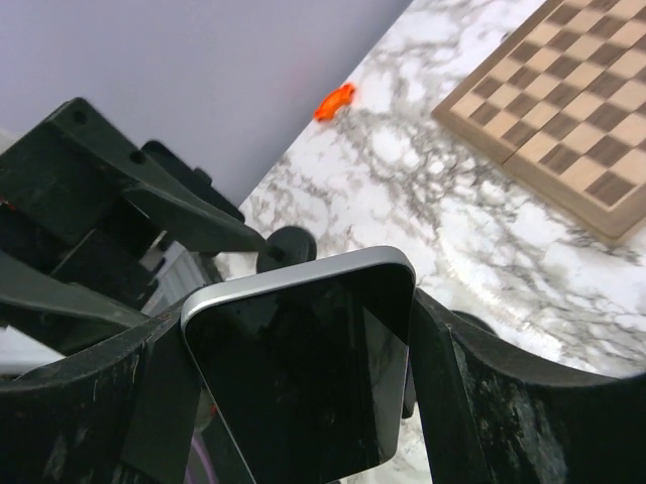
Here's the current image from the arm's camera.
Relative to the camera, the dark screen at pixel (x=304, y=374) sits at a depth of 13.4 centimetres.
